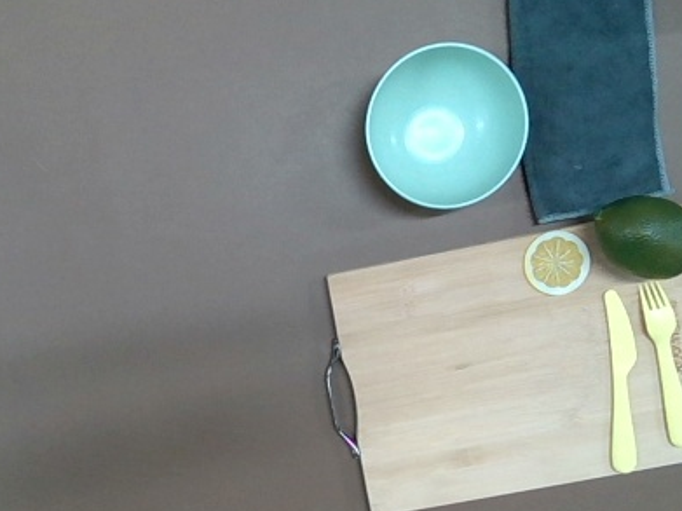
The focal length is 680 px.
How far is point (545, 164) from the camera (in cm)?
60.0
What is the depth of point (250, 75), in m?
0.601
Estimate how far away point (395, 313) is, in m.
0.617
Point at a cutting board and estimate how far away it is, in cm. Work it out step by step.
Position in the image: (478, 372)
Edge pixels: (506, 241), (548, 485)
Apparent size = √((548 - 506)² + (485 - 241)²) = 248 px
True size ≈ 23.4 cm
Depth = focal length · true size / apparent size = 680 · 23.4 / 248 = 64.2 cm
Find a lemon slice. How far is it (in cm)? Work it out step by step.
Position in the image: (557, 258)
Edge pixels: (525, 256), (588, 269)
Apparent size = √((588 - 525)² + (269 - 256)²) = 64 px
True size ≈ 5.8 cm
Depth = focal length · true size / apparent size = 680 · 5.8 / 64 = 61.6 cm
